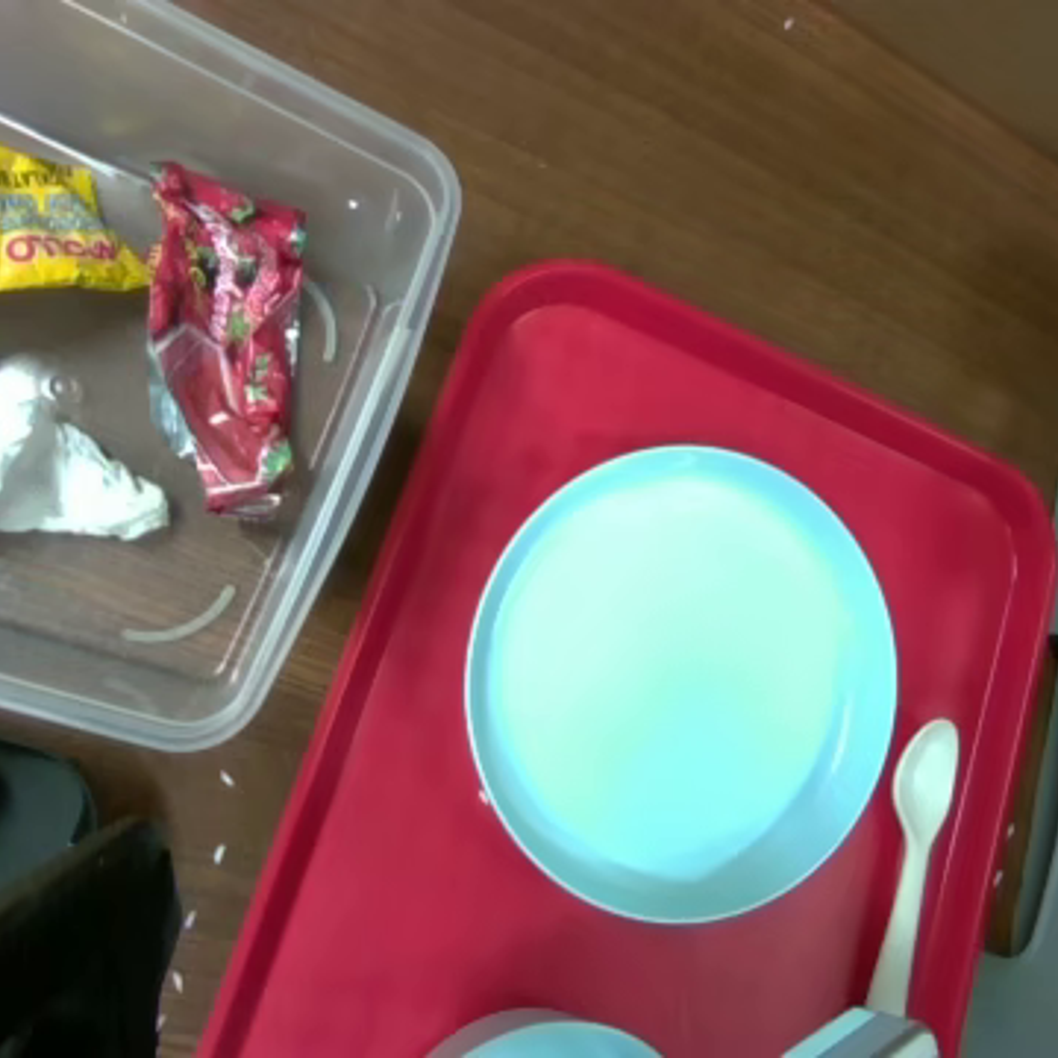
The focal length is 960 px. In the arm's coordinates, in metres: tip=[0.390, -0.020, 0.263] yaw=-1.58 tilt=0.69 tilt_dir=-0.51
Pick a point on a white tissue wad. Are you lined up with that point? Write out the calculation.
White tissue wad: pixel (7, 471)
Going straight down, the gripper lands at: (367, 714)
Gap right in the picture ≈ -0.117 m
Gap up in the picture ≈ 0.078 m
Picture right, in the arm's axes = (cos(yaw), sin(yaw)) = (cos(-1.58), sin(-1.58)) = (-0.009, -1.000)
Picture up, in the arm's axes = (-sin(yaw), cos(yaw)) = (1.000, -0.009)
Move = gap right × picture right + gap up × picture up = -0.117 × (-0.009, -1.000) + 0.078 × (1.000, -0.009) = (0.079, 0.116) m
New position = tip + move = (0.390, -0.020) + (0.079, 0.116) = (0.469, 0.096) m
Length of the move = √(0.079² + 0.116²) = 0.140 m
Lined up (within 0.02 m)? 0.140 ≥ 0.02, so no
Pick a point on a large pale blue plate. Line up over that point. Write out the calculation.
Large pale blue plate: pixel (680, 650)
Going straight down, the gripper lands at: (367, 714)
Gap right in the picture ≈ 0.124 m
Gap up in the picture ≈ 0.024 m
Picture right, in the arm's axes = (cos(yaw), sin(yaw)) = (cos(-1.58), sin(-1.58)) = (-0.009, -1.000)
Picture up, in the arm's axes = (-sin(yaw), cos(yaw)) = (1.000, -0.009)
Move = gap right × picture right + gap up × picture up = 0.124 × (-0.009, -1.000) + 0.024 × (1.000, -0.009) = (0.023, -0.124) m
New position = tip + move = (0.390, -0.020) + (0.023, -0.124) = (0.413, -0.144) m
Length of the move = √(0.023² + (-0.124)²) = 0.126 m
Lined up to begin with (within 0.02 m)? 0.126 ≥ 0.02, so no
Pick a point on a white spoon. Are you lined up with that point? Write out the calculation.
White spoon: pixel (927, 762)
Going straight down, the gripper lands at: (367, 714)
Gap right in the picture ≈ 0.241 m
Gap up in the picture ≈ -0.024 m
Picture right, in the arm's axes = (cos(yaw), sin(yaw)) = (cos(-1.58), sin(-1.58)) = (-0.009, -1.000)
Picture up, in the arm's axes = (-sin(yaw), cos(yaw)) = (1.000, -0.009)
Move = gap right × picture right + gap up × picture up = 0.241 × (-0.009, -1.000) + (-0.024) × (1.000, -0.009) = (-0.026, -0.241) m
New position = tip + move = (0.390, -0.020) + (-0.026, -0.241) = (0.364, -0.261) m
Length of the move = √((-0.026)² + (-0.241)²) = 0.242 m
Lined up (within 0.02 m)? 0.242 ≥ 0.02, so no
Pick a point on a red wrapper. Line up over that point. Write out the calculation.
Red wrapper: pixel (227, 254)
Going straight down, the gripper lands at: (367, 714)
Gap right in the picture ≈ -0.056 m
Gap up in the picture ≈ 0.158 m
Picture right, in the arm's axes = (cos(yaw), sin(yaw)) = (cos(-1.58), sin(-1.58)) = (-0.009, -1.000)
Picture up, in the arm's axes = (-sin(yaw), cos(yaw)) = (1.000, -0.009)
Move = gap right × picture right + gap up × picture up = -0.056 × (-0.009, -1.000) + 0.158 × (1.000, -0.009) = (0.159, 0.055) m
New position = tip + move = (0.390, -0.020) + (0.159, 0.055) = (0.549, 0.035) m
Length of the move = √(0.159² + 0.055²) = 0.168 m
Lined up to begin with (within 0.02 m)? 0.168 ≥ 0.02, so no
